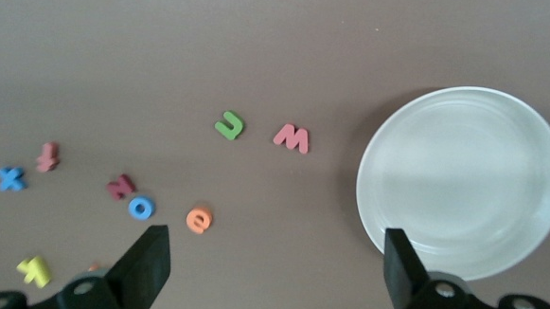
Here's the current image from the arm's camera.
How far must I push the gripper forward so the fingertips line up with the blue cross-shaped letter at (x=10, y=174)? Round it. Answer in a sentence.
Only counting the approach direction, the blue cross-shaped letter at (x=10, y=174) is forward of the fingertip plane by 23 cm.
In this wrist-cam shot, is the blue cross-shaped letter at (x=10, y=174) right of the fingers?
No.
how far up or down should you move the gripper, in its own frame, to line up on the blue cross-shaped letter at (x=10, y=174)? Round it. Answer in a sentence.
The TCP, moving up or down in the gripper's own frame to center on the blue cross-shaped letter at (x=10, y=174), needs to go 4 cm down.
